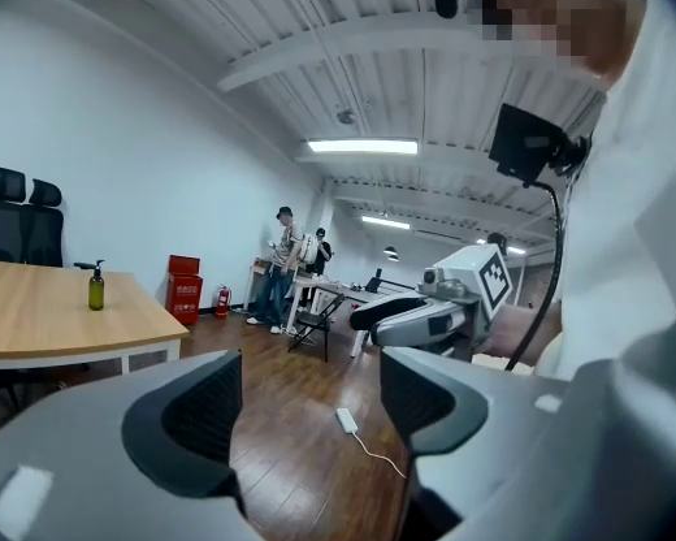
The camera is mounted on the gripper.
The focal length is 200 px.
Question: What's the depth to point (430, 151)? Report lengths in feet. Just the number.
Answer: 5.3

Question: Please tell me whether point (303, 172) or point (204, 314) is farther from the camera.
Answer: point (303, 172)

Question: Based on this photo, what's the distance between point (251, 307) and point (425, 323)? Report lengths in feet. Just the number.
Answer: 8.1

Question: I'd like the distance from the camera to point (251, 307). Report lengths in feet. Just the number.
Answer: 7.6

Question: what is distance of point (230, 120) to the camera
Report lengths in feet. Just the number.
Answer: 4.3

